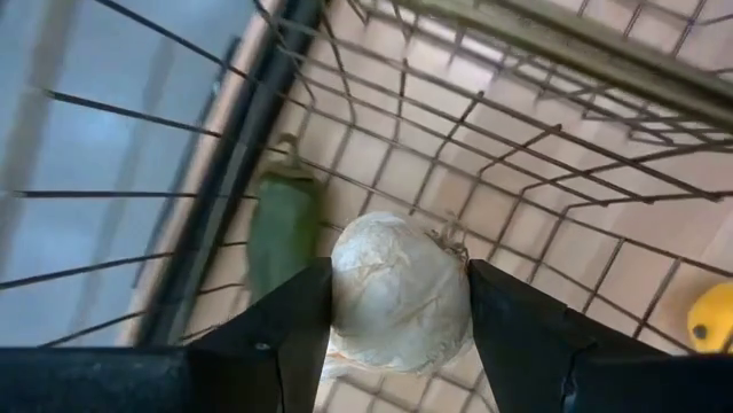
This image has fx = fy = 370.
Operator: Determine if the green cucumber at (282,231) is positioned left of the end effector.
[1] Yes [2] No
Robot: [1] Yes
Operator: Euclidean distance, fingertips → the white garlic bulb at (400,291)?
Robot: 1.7 cm
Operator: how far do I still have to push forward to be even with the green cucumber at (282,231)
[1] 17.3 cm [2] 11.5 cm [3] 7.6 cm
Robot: [3] 7.6 cm
